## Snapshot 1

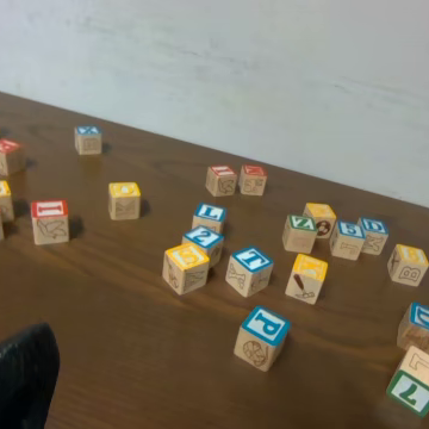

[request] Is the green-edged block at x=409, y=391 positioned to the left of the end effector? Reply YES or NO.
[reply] NO
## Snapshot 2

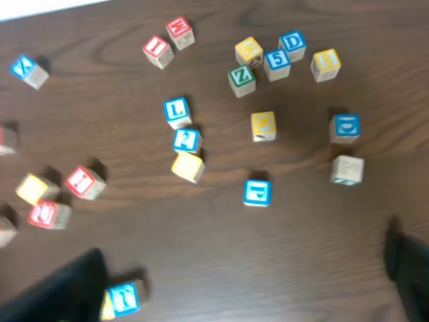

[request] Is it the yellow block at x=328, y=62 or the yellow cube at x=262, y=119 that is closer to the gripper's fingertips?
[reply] The yellow cube
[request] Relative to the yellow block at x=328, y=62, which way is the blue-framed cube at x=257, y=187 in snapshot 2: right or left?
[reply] Left
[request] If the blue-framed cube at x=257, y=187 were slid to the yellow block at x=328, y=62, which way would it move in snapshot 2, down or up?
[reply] Up
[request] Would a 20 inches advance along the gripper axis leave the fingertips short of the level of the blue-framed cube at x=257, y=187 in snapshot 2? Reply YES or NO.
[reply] NO
